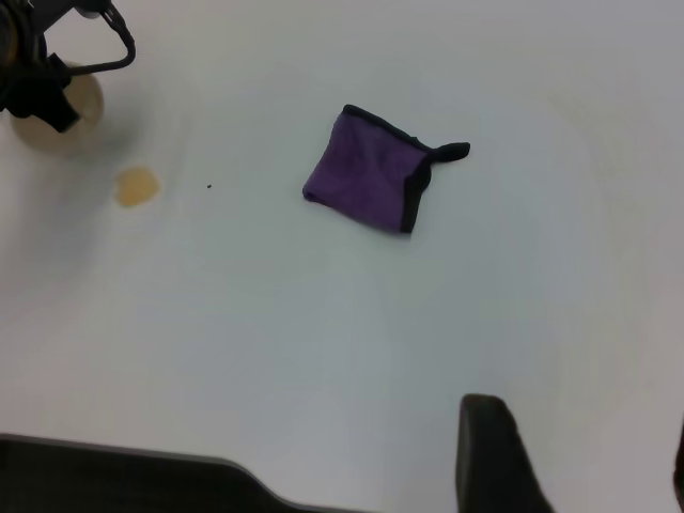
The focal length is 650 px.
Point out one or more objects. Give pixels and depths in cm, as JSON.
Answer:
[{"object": "stain", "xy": [138, 185], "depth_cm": 59.7}, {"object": "rag", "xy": [370, 181], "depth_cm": 59.4}]

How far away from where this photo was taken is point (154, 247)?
1.848ft

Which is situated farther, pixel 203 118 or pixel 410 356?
pixel 203 118

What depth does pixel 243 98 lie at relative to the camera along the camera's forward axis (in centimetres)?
65.3

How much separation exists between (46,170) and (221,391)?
0.277 metres

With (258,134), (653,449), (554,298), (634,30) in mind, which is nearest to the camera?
(653,449)

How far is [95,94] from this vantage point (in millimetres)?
603

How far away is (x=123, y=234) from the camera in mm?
570

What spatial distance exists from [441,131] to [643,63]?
9.40 inches

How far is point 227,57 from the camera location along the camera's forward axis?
68.2 cm

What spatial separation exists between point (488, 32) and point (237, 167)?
1.041 feet

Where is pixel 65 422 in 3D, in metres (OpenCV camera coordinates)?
(-0.200, 0.119, 0.486)

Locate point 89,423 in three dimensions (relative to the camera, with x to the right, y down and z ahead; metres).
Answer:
(-0.183, 0.120, 0.486)

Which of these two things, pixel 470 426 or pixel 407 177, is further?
pixel 407 177

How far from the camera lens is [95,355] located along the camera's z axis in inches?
20.20

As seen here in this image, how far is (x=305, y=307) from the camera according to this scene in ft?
1.762

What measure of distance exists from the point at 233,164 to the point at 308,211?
8.9cm

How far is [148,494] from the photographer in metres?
0.460
